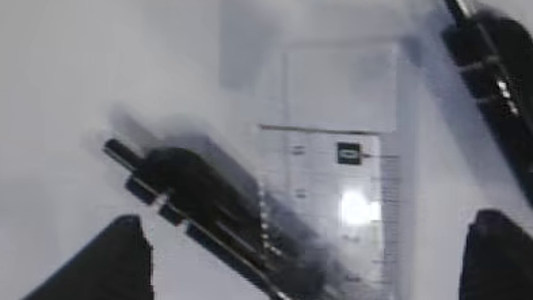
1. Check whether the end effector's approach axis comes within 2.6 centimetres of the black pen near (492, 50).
Nope.
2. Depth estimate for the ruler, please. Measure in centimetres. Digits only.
13.8
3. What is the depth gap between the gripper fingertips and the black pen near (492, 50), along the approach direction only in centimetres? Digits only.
2.4
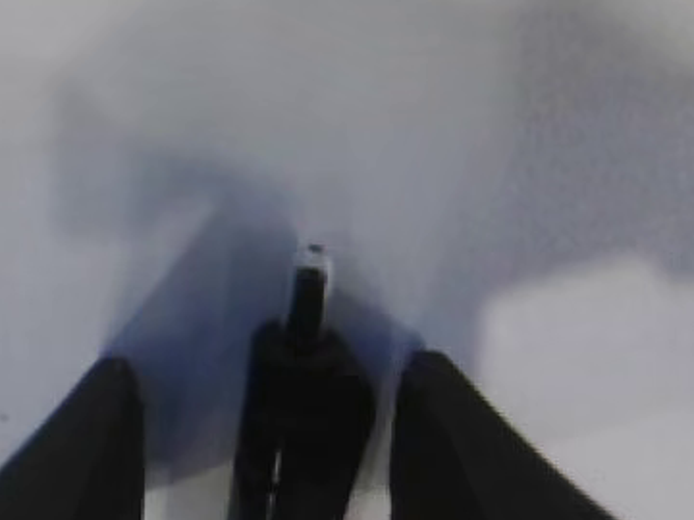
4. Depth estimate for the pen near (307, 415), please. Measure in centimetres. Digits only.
11.1
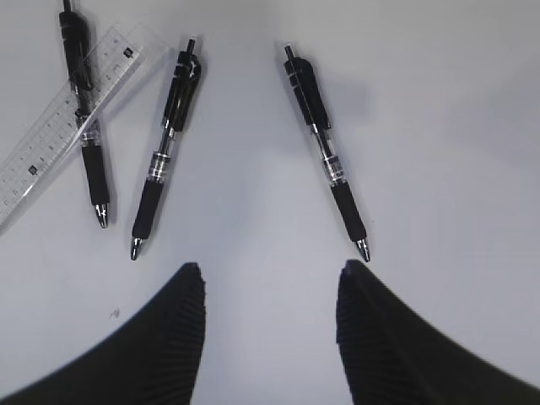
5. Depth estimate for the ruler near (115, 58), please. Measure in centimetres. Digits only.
25.8
